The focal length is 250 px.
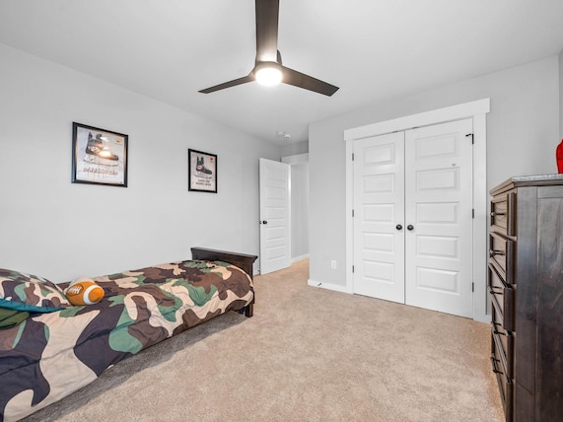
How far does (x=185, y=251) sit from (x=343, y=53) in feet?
9.53

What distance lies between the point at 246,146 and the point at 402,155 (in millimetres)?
2457

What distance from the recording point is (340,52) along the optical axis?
2.21 m

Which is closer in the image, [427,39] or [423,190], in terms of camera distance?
[427,39]

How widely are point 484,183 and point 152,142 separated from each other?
12.1 ft

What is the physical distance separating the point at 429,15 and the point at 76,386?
324cm

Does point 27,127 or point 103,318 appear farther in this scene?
point 27,127

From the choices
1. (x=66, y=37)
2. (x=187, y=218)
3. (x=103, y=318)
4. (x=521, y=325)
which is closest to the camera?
(x=521, y=325)

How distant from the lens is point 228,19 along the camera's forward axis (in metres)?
1.79

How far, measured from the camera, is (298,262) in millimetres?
5543

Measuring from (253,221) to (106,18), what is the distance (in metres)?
3.21

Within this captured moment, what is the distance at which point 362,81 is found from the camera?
2.70 meters

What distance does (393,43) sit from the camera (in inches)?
82.7

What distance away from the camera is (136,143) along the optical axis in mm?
2887

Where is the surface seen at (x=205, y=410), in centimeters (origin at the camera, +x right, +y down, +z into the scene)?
(-43, 113, 142)

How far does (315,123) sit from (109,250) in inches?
123

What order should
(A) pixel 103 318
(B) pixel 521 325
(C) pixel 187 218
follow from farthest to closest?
(C) pixel 187 218 → (A) pixel 103 318 → (B) pixel 521 325

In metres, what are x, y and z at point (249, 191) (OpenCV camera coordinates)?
(-0.56, -0.33, 4.40)

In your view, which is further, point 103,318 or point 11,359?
point 103,318

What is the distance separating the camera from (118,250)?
272 centimetres

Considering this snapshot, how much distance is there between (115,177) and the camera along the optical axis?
2.69 m

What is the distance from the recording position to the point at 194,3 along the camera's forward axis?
1650 mm

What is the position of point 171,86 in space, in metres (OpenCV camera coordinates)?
(-1.21, -1.36, 2.74)
